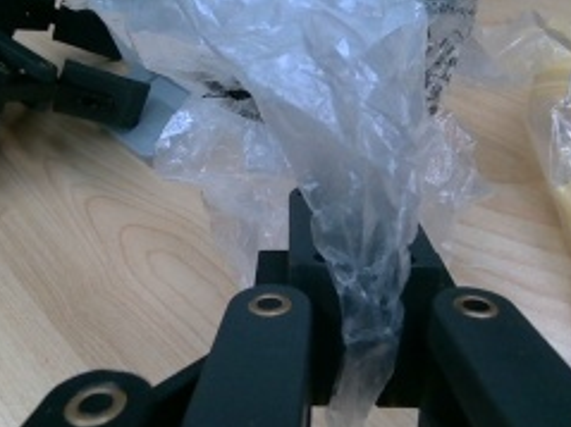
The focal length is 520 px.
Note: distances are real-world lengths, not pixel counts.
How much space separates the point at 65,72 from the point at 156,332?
12.2 cm

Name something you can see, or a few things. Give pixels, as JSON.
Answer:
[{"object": "crumpled clear plastic wrapper", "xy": [321, 75]}]

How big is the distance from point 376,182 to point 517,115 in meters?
0.180

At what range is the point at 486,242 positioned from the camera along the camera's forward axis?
0.642 ft

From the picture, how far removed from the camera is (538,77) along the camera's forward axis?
7.65 inches

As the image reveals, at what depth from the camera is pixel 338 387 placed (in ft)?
0.271

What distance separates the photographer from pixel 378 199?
8.4 centimetres

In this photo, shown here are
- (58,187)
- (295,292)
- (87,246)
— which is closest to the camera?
(295,292)

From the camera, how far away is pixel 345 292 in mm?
80

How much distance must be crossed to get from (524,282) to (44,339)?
0.596 ft

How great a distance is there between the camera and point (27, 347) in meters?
0.203

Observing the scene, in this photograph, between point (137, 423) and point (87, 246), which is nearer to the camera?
point (137, 423)

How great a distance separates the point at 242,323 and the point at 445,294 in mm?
30

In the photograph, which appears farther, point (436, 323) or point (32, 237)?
point (32, 237)

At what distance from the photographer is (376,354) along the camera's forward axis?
0.261 ft

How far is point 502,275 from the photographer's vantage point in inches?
7.32

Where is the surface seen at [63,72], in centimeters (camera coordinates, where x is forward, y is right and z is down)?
(23.0, -9.7, -6.2)

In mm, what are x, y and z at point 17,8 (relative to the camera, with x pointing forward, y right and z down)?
(275, -141, -109)
